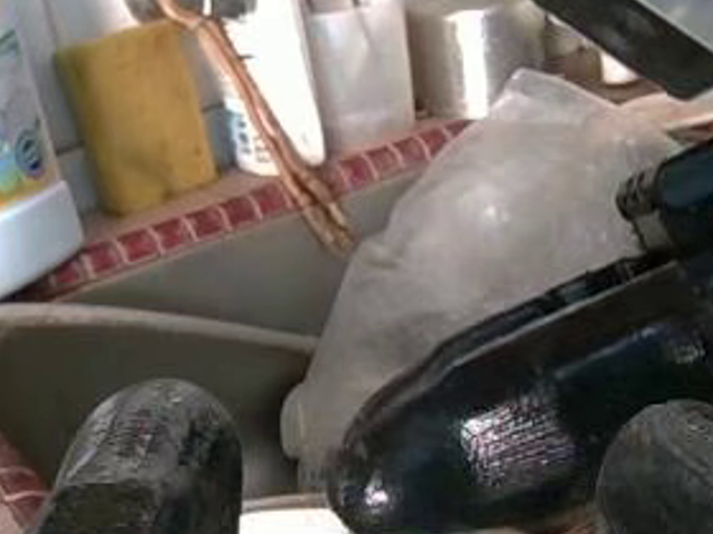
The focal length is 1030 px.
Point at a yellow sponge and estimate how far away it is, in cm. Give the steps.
Location: (128, 82)
Endpoints: (113, 33), (167, 197)
Apparent size = sqrt((167 - 113)**2 + (197 - 33)**2) = 173 px
Actual size ~ 8.9 cm
Distance = focal length * actual size / apparent size = 1030 * 8.9 / 173 = 53.0 cm
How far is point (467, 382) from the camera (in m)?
0.17
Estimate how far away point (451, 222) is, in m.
0.53
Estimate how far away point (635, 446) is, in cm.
9.7
